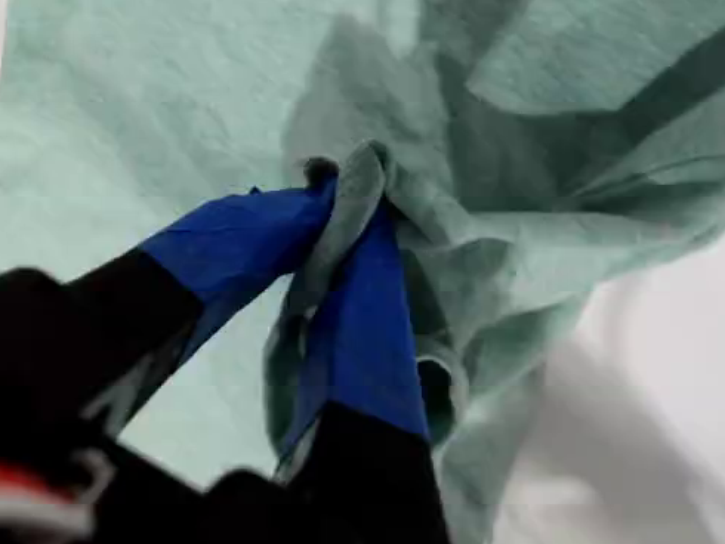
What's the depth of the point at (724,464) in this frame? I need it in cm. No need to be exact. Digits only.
21
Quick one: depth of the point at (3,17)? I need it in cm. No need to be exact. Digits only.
29
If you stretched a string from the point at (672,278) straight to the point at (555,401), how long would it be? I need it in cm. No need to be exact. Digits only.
5
